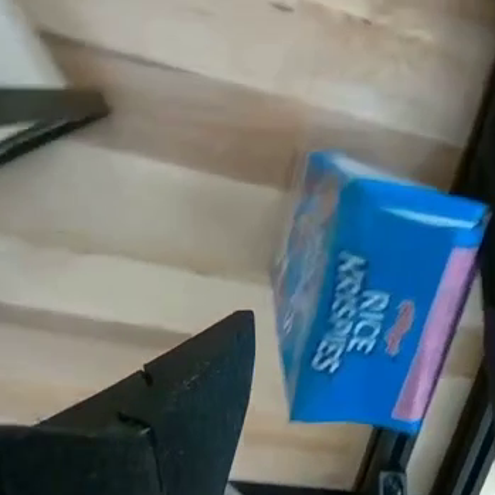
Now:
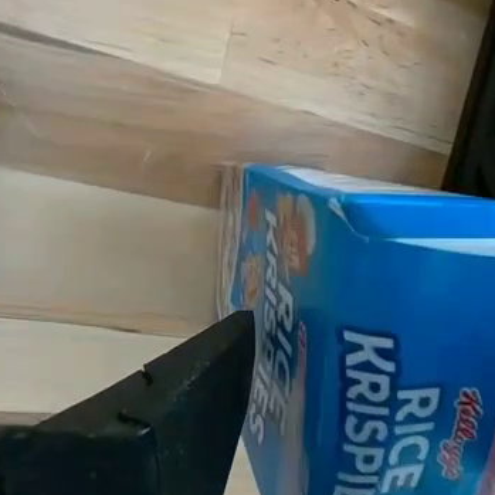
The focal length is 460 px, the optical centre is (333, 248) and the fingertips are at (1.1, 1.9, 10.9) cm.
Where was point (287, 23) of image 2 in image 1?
[329, 45]
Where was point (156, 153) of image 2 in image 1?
[242, 147]
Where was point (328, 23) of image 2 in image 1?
[361, 43]
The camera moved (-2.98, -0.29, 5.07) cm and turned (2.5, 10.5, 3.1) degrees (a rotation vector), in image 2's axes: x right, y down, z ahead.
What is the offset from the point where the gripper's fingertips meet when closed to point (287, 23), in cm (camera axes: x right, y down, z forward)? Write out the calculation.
Match in image 1: (329, 45)
Lens distortion: small
Without the rotation = (329, 45) rotated by (-2.5, -10.5, -3.1) degrees = (234, 67)
Disparity in x = 234 - 287 = -53 px
Pixels from centre = 234 - 333 = -99 px
Depth = (focal length * move right - pixels from centre * move ahead) / disparity = (460 * (-2.98) - (-99) * 5.07) / (-53) = (-1370.8 - (-501.93)) / (-53) = -868.87 / (-53) = 16.4 cm
Right of the camera = (x - centre x) * depth / focal length = (287 - 333) * 16.4 / 460 = -1.6 cm
Down from the camera = (y - centre y) * depth / focal length = (23 - 248) * 16.4 / 460 = -8.0 cm
Offset = (right, down, depth) - fingertips = (-1.6, -8.0, 16.4) - (1.1, 1.9, 10.9) = (-2.7, -9.9, 5.5) cm
If I closed now, would that point be between the fingertips? no
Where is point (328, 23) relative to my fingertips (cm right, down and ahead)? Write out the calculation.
Match in image 1: (361, 43)
Lens distortion: small
Without the rotation = (361, 43) rotated by (-2.5, -10.5, -3.1) degrees = (266, 66)
Disparity in x = 266 - 328 = -62 px
Pixels from centre = 266 - 333 = -67 px
Depth = (focal length * move right - pixels from centre * move ahead) / disparity = (460 * (-2.98) - (-67) * 5.07) / (-62) = (-1370.8 - (-339.69)) / (-62) = -1031.11 / (-62) = 16.6 cm
Right of the camera = (x - centre x) * depth / focal length = (328 - 333) * 16.6 / 460 = -0.2 cm
Down from the camera = (y - centre y) * depth / focal length = (23 - 248) * 16.6 / 460 = -8.1 cm
Offset = (right, down, depth) - fingertips = (-0.2, -8.1, 16.6) - (1.1, 1.9, 10.9) = (-1.3, -10.0, 5.7) cm
If I closed now, would that point be between the fingertips? no
